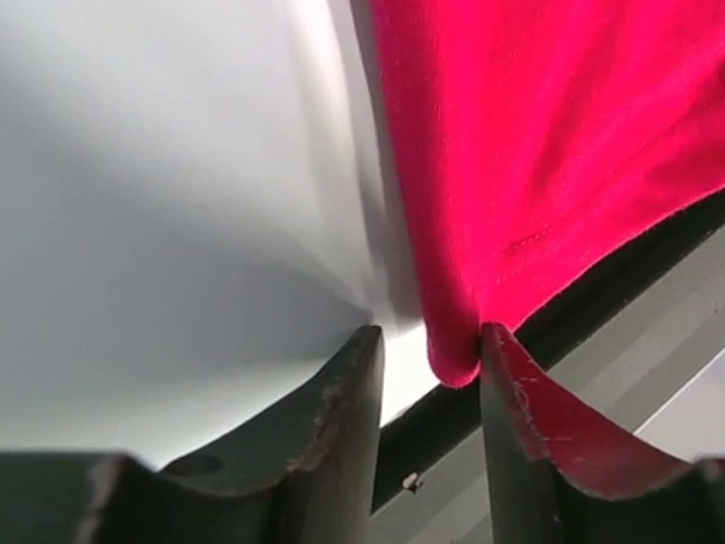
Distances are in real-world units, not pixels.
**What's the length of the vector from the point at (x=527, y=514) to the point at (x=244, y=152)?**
0.066 m.

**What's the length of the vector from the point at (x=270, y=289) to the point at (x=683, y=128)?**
0.117 m.

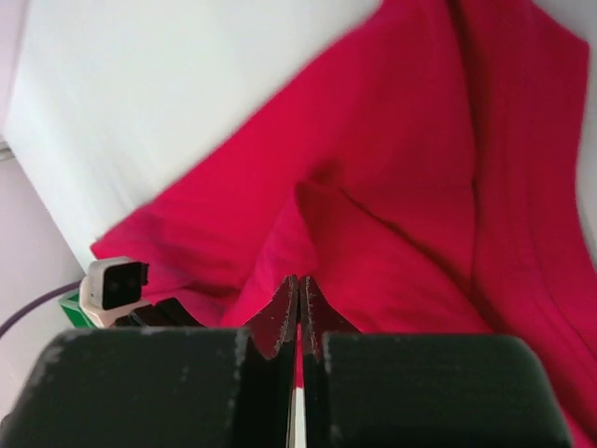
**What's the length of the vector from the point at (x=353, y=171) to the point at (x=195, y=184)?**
0.170 m.

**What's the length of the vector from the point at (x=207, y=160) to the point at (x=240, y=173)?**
0.037 m.

